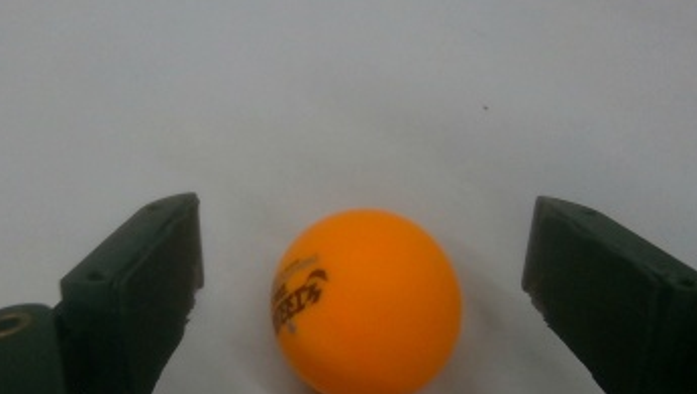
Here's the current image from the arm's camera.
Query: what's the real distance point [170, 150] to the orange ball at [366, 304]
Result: That's roughly 3.8in.
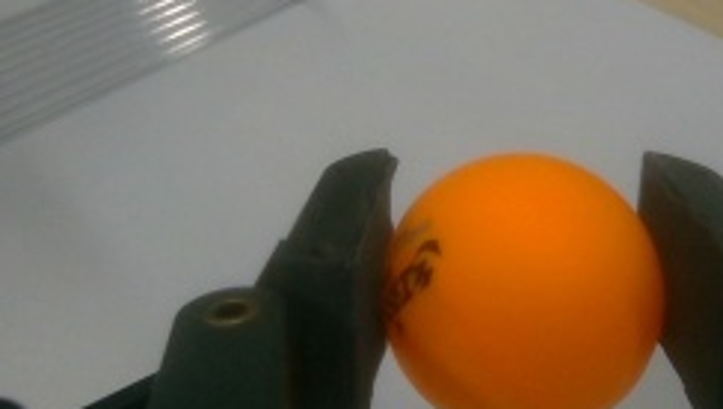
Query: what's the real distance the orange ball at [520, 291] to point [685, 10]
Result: That's roughly 13.0in.
